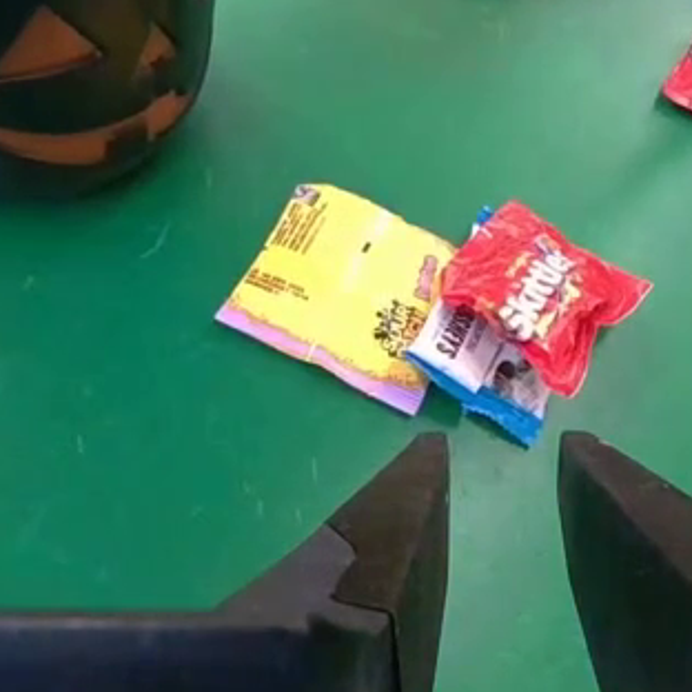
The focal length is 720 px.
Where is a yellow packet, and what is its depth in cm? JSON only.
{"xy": [336, 269], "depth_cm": 28.4}
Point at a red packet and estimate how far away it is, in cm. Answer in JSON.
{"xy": [542, 296], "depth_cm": 28.4}
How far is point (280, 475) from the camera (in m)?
0.249
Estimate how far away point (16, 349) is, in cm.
24.6
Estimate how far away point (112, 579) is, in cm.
22.2
